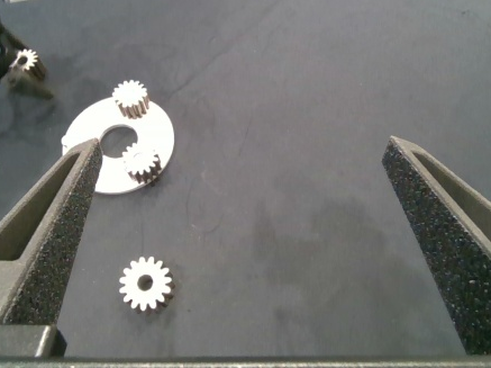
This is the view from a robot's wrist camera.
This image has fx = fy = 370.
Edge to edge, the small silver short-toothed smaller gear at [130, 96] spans 4.0 centimetres.
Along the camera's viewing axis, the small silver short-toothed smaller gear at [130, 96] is 45.3 centimetres out.
